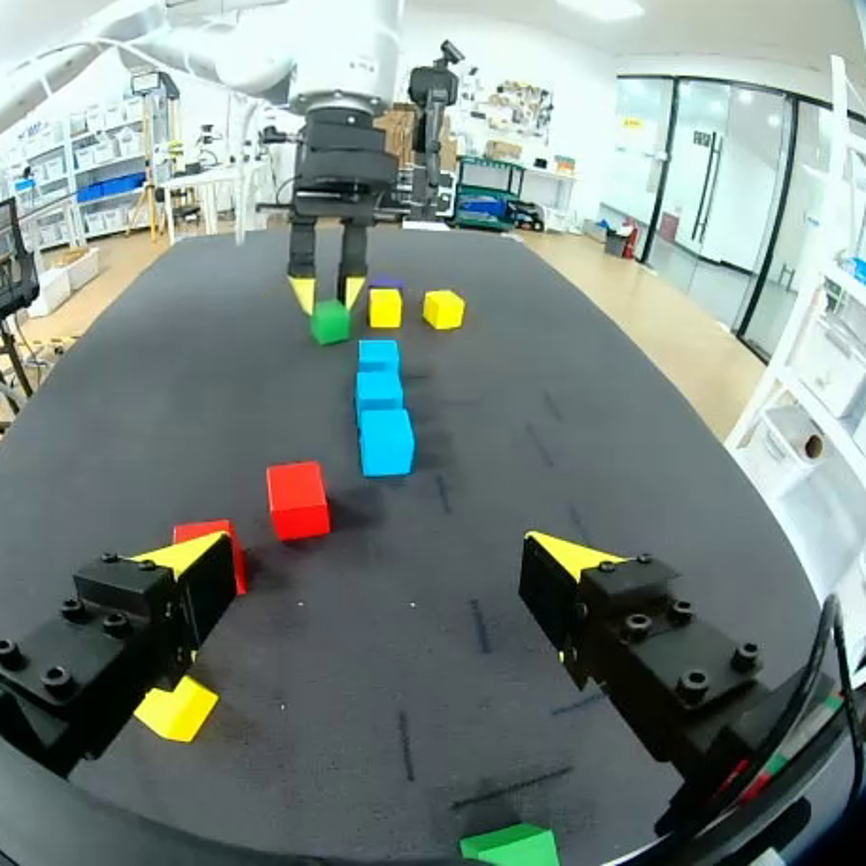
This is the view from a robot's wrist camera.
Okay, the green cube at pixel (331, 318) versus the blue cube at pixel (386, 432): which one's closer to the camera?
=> the blue cube
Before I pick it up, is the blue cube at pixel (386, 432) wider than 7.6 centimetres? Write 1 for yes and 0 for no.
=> 0
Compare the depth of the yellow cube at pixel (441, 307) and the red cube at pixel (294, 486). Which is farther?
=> the yellow cube
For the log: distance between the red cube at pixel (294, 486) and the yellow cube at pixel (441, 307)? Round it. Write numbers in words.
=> twenty-six centimetres
